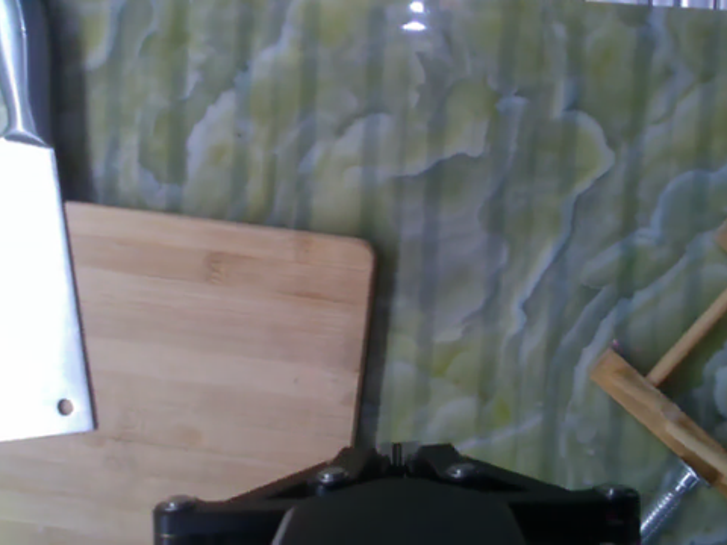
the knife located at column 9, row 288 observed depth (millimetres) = 426
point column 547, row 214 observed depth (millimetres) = 408
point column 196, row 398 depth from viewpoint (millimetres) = 420
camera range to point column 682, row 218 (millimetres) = 398
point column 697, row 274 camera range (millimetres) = 399
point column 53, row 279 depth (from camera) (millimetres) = 423
